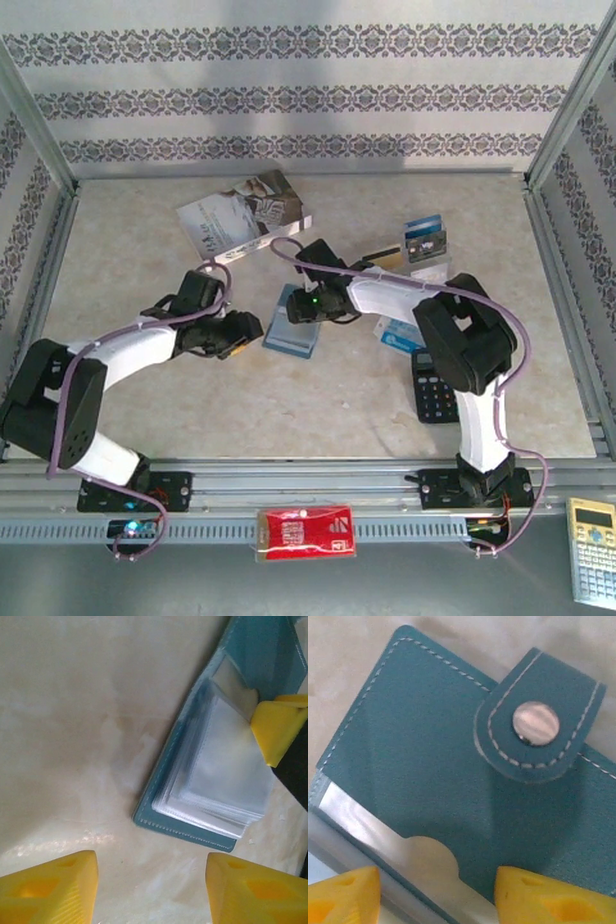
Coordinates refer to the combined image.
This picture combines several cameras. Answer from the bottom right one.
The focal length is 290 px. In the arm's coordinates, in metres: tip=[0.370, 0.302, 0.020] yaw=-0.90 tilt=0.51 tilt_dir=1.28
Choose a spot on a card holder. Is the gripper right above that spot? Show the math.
Card holder: pixel (423, 754)
Going straight down, the gripper lands at: (444, 875)
Gap right in the image ≈ -0.005 m
Gap up in the image ≈ 0.041 m
Image right, in the arm's axes = (cos(yaw), sin(yaw)) = (cos(-0.90), sin(-0.90)) = (0.622, -0.783)
Image up, in the arm's axes = (-sin(yaw), cos(yaw)) = (0.783, 0.622)
Move = gap right × image right + gap up × image up = -0.005 × (0.622, -0.783) + 0.041 × (0.783, 0.622) = (0.029, 0.029) m
Target = tip + move = (0.370, 0.302) + (0.029, 0.029) = (0.399, 0.331) m
Length of the move = √(0.029² + 0.029²) = 0.041 m
Lined up (within 0.02 m)? 0.041 ≥ 0.02, so no
